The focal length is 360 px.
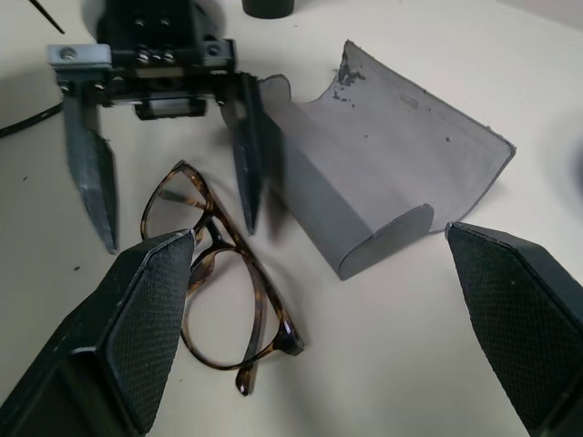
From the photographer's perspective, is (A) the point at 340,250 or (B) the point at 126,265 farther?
(A) the point at 340,250

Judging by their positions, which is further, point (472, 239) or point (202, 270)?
point (202, 270)

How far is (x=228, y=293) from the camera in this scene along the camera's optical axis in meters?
0.178

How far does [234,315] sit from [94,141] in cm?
9.9

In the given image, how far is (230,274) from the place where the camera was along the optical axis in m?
0.185

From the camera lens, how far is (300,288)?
0.590 ft

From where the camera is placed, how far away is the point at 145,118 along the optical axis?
0.630 ft

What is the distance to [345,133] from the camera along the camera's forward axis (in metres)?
0.231

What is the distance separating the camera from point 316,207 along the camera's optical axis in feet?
0.579

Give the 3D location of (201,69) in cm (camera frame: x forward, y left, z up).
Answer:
(17.4, 4.2, 7.3)

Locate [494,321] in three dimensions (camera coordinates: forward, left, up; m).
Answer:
(0.079, -0.046, -0.023)

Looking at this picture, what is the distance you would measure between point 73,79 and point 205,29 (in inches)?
2.61

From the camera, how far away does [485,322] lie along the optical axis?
8.3 cm

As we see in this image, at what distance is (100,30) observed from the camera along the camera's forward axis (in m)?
0.163

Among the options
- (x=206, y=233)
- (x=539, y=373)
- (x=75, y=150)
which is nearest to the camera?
(x=539, y=373)

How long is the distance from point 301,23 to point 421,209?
275 millimetres

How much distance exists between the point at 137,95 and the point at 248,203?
7.7cm

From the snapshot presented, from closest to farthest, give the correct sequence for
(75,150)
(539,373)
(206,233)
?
(539,373) → (75,150) → (206,233)

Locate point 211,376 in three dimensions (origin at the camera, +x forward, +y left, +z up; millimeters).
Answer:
(151, 32, -67)

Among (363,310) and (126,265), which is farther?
(363,310)

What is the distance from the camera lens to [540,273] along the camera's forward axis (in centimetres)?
6.7

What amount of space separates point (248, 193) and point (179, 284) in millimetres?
82
